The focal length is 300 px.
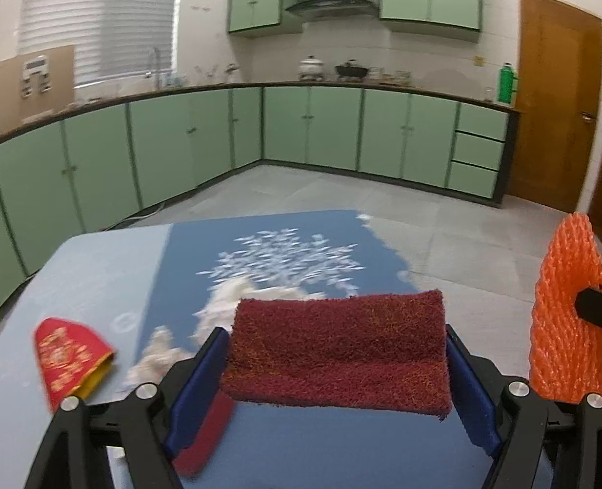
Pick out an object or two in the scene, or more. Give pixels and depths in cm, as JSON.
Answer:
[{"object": "tabletop", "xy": [332, 467], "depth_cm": 16.5}, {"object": "sleeve", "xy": [571, 316], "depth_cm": 10.2}]

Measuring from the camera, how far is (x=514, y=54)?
163.3cm

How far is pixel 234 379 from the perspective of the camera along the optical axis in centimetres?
10.2

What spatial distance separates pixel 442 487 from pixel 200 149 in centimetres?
220.3

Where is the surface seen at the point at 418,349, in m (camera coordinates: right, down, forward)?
(0.039, 0.036, 0.092)

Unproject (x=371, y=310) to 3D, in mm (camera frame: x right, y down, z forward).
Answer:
(25, 24, 104)

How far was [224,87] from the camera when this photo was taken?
1.99 m

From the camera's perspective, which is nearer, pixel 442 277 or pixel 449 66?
pixel 442 277

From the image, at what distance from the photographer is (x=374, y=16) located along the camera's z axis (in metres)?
2.06

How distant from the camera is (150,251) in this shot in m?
0.42

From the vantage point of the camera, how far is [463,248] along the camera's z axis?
1.38m

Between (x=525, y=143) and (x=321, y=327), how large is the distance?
2798 millimetres

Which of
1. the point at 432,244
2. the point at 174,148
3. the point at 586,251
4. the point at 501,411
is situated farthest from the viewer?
the point at 174,148

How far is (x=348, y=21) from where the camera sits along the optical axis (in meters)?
2.19

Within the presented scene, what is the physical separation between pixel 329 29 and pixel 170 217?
87.53 inches

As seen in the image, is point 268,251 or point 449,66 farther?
point 449,66

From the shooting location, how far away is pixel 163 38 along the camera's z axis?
1.82 m

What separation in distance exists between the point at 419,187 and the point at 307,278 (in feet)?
6.68
